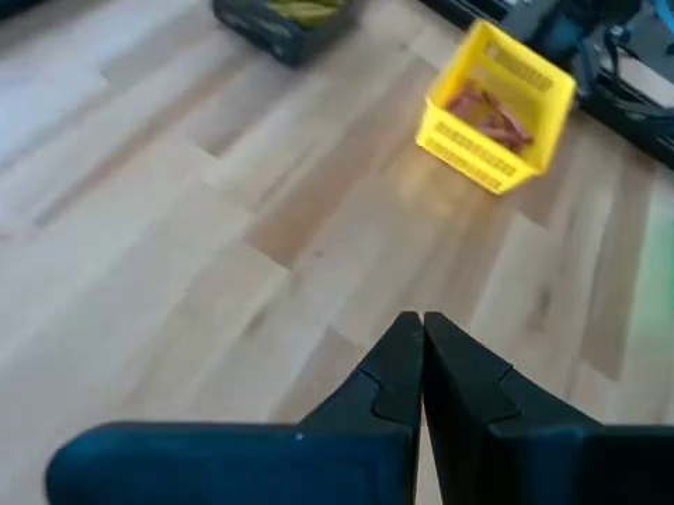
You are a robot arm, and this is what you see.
Relative to the camera, point (673,307) sits at a depth of 39 cm.
The range from the camera to point (301,206) is 35 cm.
The camera's distance to point (58,341) comes out to 27 cm.
Looking at point (577,202) and point (330,240), the camera sits closer to point (330,240).
From the lens, the table @ (406,253) is about 35 cm away.
